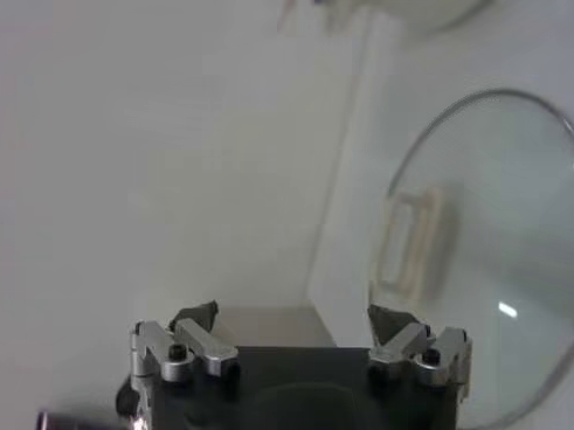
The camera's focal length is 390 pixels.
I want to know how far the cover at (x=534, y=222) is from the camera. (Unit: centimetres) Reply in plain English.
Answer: Somewhere near 28.1 cm.
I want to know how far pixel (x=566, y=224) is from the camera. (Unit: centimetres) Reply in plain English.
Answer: Somewhere near 25.7 cm.
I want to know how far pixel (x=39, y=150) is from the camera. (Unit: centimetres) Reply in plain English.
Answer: Somewhere near 66.6 cm.
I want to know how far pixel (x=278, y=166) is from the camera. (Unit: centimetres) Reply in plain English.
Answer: Somewhere near 72.1 cm.
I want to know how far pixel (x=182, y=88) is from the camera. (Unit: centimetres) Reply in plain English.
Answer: Somewhere near 67.6 cm.
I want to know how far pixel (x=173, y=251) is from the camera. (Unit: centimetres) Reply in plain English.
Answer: Somewhere near 72.0 cm.
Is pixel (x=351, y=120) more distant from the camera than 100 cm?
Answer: nope
